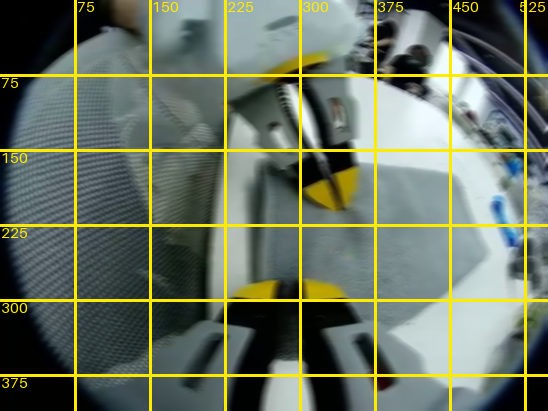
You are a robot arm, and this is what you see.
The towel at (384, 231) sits 160 mm from the camera.
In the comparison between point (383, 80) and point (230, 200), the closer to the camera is point (230, 200).
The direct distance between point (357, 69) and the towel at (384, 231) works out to 2409 mm.
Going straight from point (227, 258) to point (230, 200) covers 56 mm.
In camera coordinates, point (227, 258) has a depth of 137 mm.
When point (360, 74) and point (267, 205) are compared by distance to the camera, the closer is point (267, 205).
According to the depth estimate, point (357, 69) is 1701 mm from the camera.
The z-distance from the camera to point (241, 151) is 209 mm.
